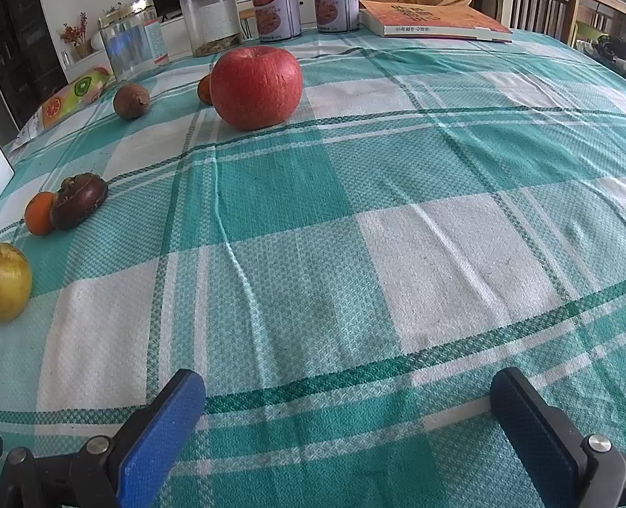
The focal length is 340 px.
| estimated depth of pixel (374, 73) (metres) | 0.285 |
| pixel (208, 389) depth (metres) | 0.114 |
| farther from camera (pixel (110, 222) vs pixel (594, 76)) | pixel (594, 76) |
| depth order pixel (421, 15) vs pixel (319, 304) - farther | pixel (421, 15) |
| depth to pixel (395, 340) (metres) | 0.118 |
